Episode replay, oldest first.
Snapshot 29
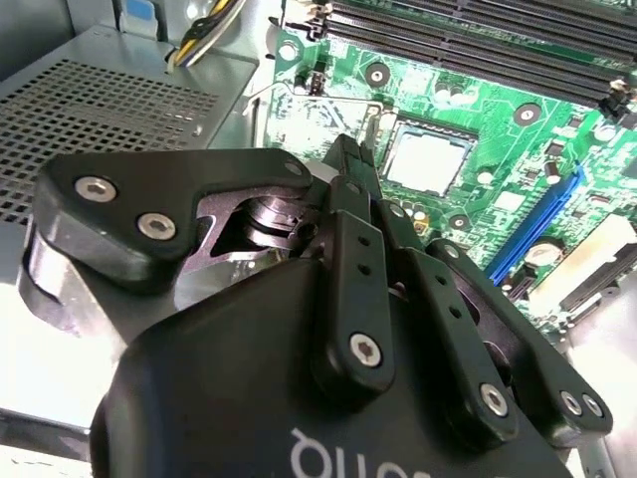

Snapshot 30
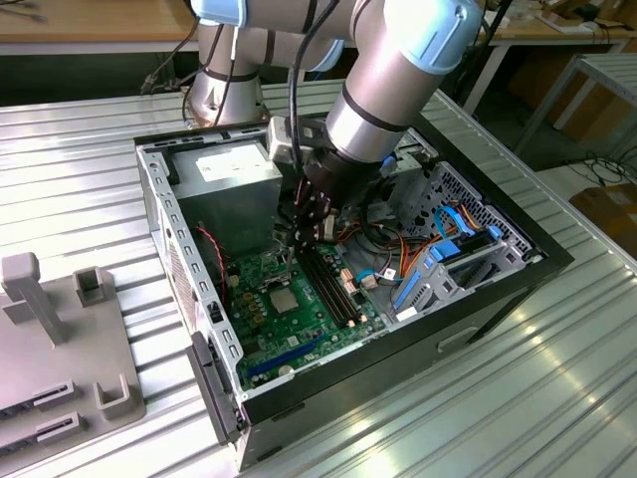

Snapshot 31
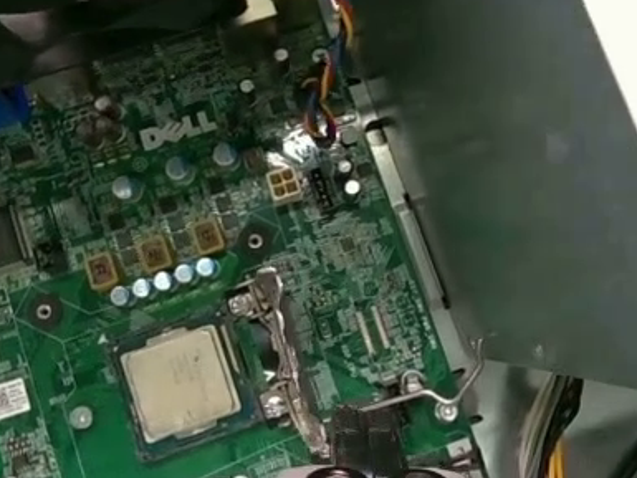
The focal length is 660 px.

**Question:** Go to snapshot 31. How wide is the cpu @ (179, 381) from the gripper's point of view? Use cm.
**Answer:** 3.2

